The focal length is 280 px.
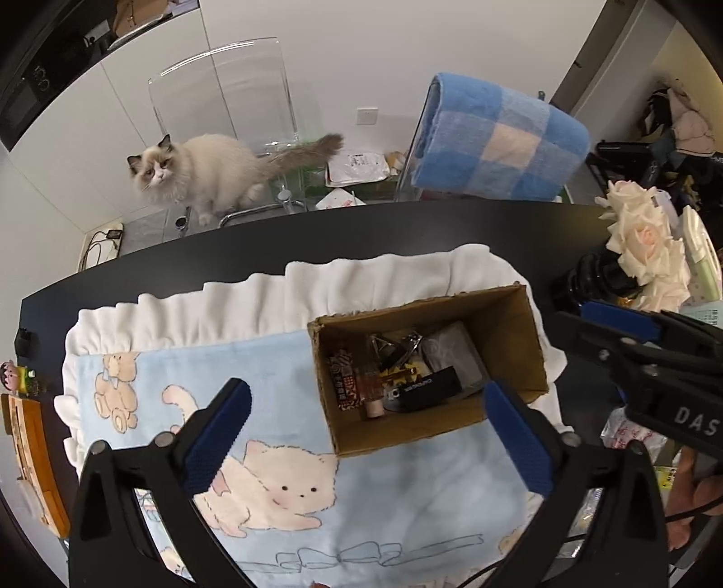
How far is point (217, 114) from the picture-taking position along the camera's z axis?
72.2cm

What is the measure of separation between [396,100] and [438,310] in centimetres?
97.2

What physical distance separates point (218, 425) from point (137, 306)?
350mm

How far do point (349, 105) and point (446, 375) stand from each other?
3.253 feet

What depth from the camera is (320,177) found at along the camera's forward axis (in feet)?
3.378

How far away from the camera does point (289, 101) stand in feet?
2.071

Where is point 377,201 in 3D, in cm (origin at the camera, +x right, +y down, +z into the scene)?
(4.0, -40.6, 110.7)

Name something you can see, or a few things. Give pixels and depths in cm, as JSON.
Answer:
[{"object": "blue checked towel", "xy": [502, 144], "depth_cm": 44.8}, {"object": "patterned tube", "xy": [345, 380], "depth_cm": 27.8}, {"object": "blue cartoon-cat blanket", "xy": [280, 488], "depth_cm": 24.9}, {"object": "black table", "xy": [316, 240], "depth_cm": 35.0}, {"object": "cat", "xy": [204, 172], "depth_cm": 50.8}, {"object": "small black case", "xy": [429, 388], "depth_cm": 27.0}]

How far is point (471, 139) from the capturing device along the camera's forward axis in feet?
1.454

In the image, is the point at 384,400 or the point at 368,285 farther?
the point at 368,285

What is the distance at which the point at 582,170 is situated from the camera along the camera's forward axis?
1.538 metres

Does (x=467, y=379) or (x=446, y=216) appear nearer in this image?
(x=467, y=379)

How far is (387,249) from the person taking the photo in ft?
1.158

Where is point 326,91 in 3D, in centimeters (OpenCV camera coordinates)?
(-14.5, -72.6, 76.5)

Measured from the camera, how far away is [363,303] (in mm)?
321

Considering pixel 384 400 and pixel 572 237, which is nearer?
pixel 384 400

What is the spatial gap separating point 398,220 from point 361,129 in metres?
0.837

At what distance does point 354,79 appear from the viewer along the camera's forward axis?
733 millimetres
